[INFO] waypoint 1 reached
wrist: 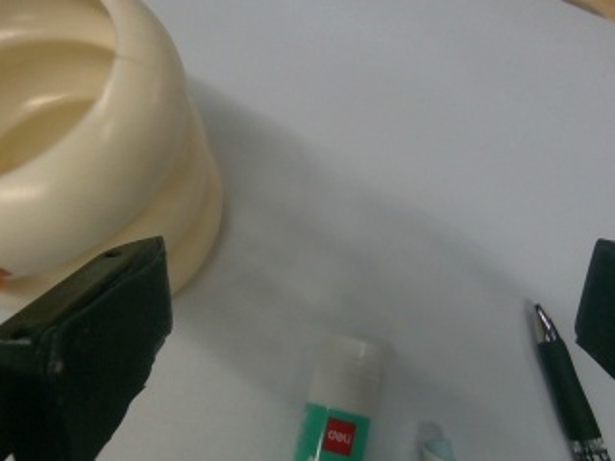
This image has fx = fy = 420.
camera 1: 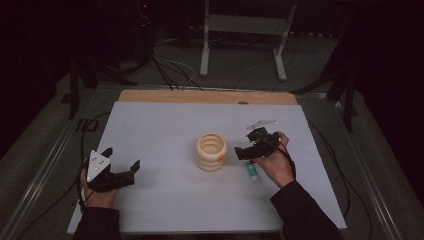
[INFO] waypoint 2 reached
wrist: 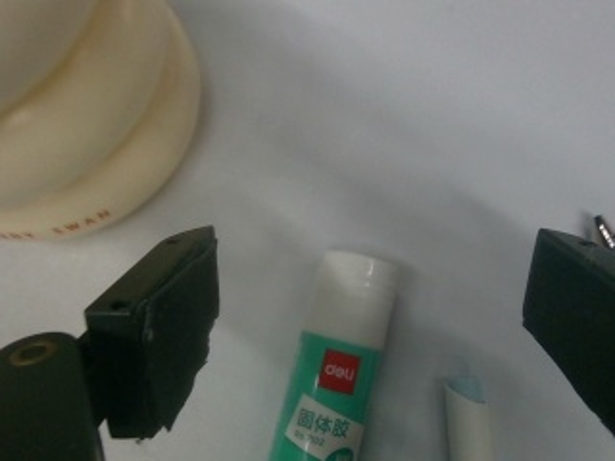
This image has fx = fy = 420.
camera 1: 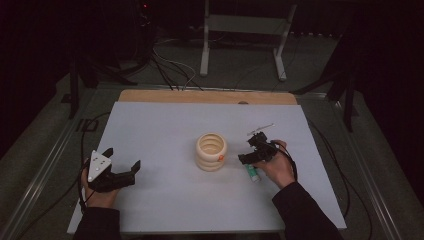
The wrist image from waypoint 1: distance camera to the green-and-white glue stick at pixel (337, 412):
14.9 cm
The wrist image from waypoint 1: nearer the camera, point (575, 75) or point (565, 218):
point (565, 218)
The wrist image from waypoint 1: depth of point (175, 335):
18.0 cm
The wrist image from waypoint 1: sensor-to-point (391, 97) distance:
22.9 cm
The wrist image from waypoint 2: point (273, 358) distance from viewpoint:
14.1 cm
